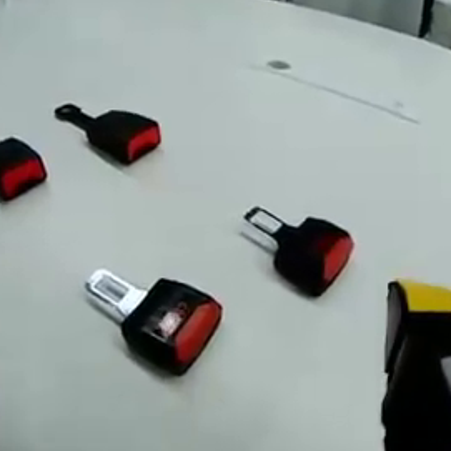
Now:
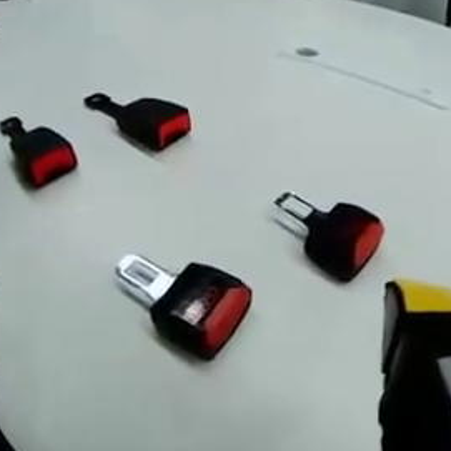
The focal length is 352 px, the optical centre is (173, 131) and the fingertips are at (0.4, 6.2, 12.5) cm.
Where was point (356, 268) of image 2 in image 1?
[326, 283]
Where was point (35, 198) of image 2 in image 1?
[5, 211]
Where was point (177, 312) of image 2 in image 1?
[148, 328]
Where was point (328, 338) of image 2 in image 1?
[300, 352]
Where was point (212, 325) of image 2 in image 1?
[182, 341]
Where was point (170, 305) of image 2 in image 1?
[140, 321]
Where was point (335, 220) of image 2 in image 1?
[304, 235]
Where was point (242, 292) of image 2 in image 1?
[212, 307]
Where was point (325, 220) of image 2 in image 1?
[294, 235]
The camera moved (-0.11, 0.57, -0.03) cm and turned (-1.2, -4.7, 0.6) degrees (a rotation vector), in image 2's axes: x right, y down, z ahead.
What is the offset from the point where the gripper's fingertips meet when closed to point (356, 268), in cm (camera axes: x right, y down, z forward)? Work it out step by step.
Match in image 1: (326, 283)
Lens distortion: noticeable, but triangulation still works here
Corrected for the turn = (326, 283) rotated by (1.2, 4.7, -0.6) degrees = (362, 278)
Parallax in y = 278 - 268 = 10 px
Pixels from centre = 278 - 131 = 147 px
Depth = (focal length * move down - pixels from centre * move ahead) / parallax = (352 * 0.57 - 147 * (-0.03)) / 10 = (200.64 - (-4.41)) / 10 = 205.05 / 10 = 20.5 cm
Right of the camera: about 12.6 cm
Down from the camera: about 9.4 cm
Offset = (right, down, depth) - fingertips = (12.6, 9.4, 20.5) - (0.4, 6.2, 12.5) = (12.2, 3.2, 8.0) cm
Would the fingertips close on that exact spot? no
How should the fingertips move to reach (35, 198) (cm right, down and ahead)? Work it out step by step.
Match in image 1: (5, 211)
Lens distortion: too large to triangulate
Estimated depth: about 29.4 cm
Right of the camera: about -12.3 cm
Down from the camera: about 6.0 cm
Offset = (right, down, depth) - fingertips = (-12.3, 6.0, 29.4) - (0.4, 6.2, 12.5) = (-12.7, -0.2, 16.9) cm
Would the fingertips close on that exact spot? no
